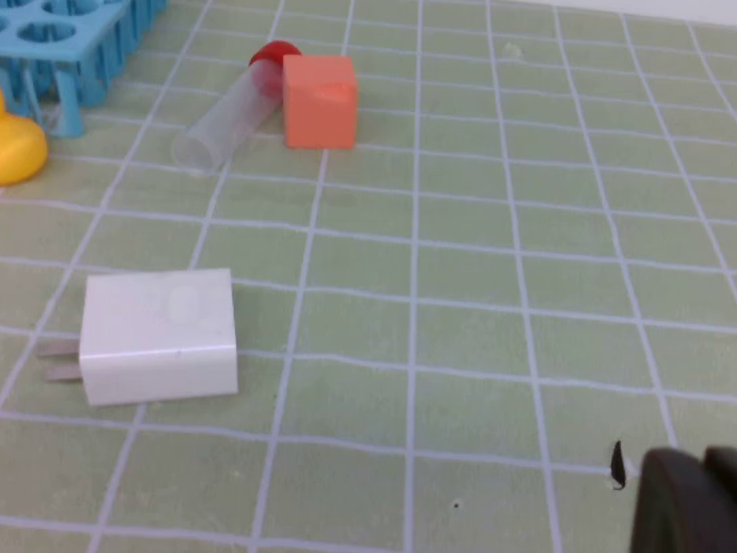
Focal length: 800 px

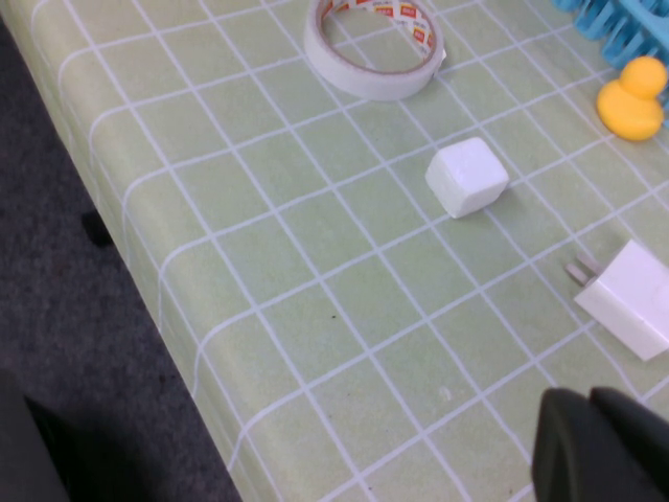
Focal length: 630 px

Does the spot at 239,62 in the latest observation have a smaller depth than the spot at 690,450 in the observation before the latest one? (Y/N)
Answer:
N
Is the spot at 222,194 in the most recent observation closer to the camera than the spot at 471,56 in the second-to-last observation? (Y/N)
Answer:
Y
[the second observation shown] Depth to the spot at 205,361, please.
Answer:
~0.326 metres
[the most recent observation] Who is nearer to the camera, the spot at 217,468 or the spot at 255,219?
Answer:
the spot at 255,219
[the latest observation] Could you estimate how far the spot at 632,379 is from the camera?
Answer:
~0.363 metres
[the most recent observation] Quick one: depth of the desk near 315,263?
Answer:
~0.353 metres
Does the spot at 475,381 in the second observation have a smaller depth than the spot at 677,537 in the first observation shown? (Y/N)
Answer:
N
